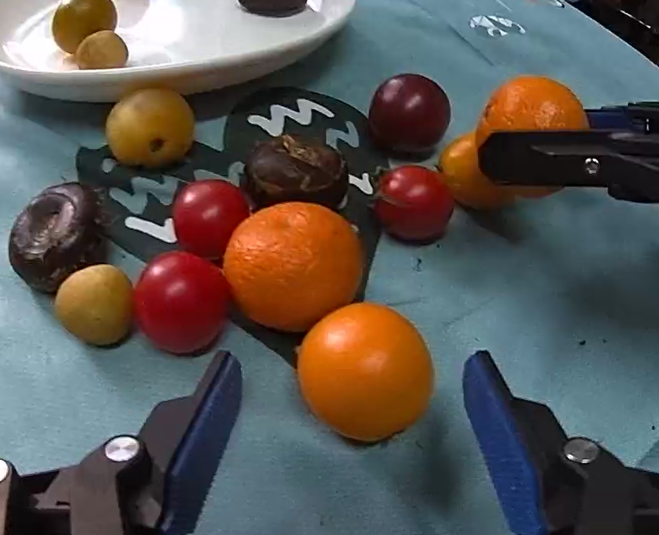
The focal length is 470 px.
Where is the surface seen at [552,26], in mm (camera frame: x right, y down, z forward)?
(208, -224, 360)

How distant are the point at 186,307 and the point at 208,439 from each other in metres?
0.05

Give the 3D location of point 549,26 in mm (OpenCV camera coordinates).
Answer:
(204, -223, 358)

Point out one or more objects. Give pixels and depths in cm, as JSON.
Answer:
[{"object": "light blue patterned cloth", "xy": [542, 288], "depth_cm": 18.3}, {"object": "dark red plum", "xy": [409, 113], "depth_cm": 20.1}, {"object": "white oval plate", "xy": [230, 59], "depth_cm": 18.6}, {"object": "yellow plum", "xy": [149, 127], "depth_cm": 17.5}, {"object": "smaller orange", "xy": [365, 370], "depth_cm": 11.7}]

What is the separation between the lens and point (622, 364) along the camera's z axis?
0.16m

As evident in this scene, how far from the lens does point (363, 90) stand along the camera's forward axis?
0.825 feet

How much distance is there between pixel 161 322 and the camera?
5.23 inches

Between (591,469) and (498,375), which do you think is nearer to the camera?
(591,469)

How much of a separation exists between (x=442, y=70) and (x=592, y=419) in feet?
0.76

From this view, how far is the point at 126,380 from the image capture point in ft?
0.45

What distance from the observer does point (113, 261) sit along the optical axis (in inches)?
6.43

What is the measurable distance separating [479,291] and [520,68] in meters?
0.21

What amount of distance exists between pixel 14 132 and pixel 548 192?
0.24 m

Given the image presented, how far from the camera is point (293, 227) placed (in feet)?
0.47

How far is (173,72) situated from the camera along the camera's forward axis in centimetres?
17.9

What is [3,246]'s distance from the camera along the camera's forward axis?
0.16m

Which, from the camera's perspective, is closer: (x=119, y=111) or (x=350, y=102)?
(x=119, y=111)
